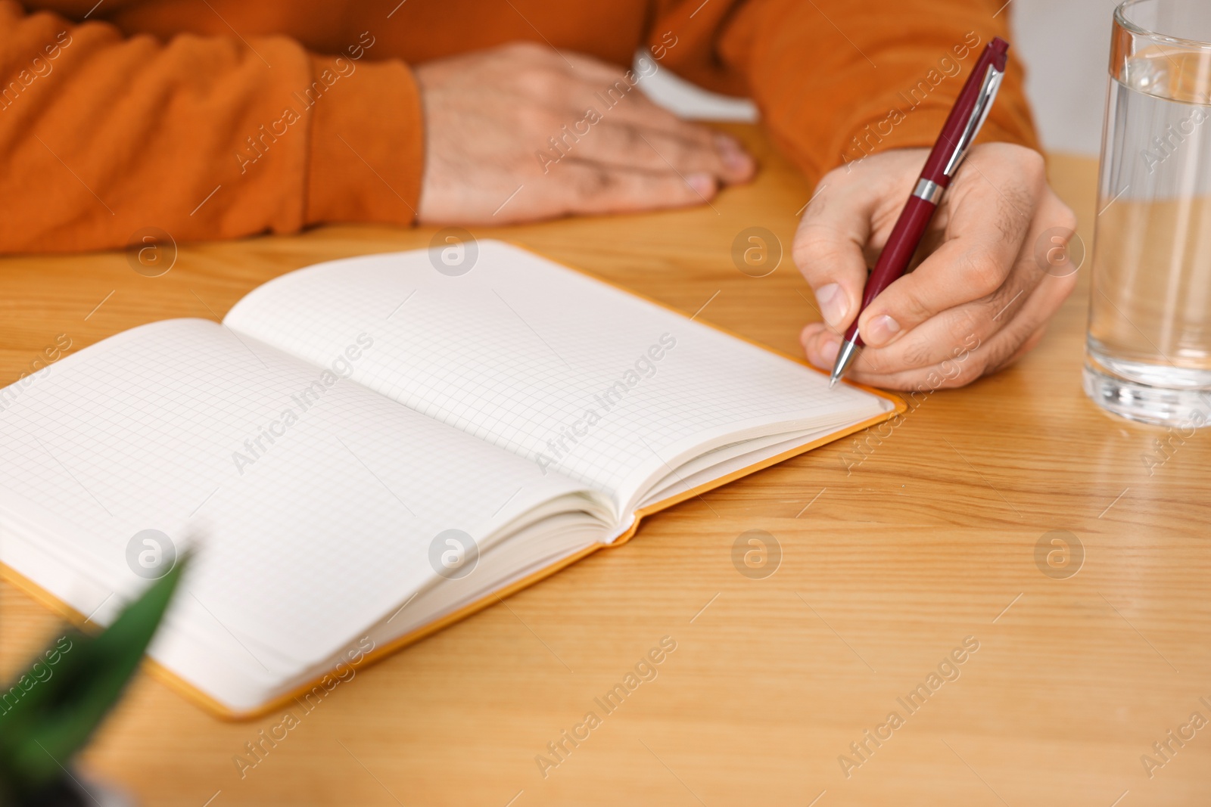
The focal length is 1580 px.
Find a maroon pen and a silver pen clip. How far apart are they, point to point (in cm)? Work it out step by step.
Maroon pen: at (930, 187), depth ≈ 54.1 cm
Silver pen clip: at (976, 117), depth ≈ 53.7 cm
Gap across the image ≈ 2.7 cm
Depth gap = 54.1 - 53.7 = 0.4 cm
Distance = sqrt(gap across the image^2 + depth gap^2) = sqrt(2.7^2 + 0.4^2) = 2.7 cm
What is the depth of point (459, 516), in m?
0.440
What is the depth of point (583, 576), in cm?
45.6
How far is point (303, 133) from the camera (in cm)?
64.8
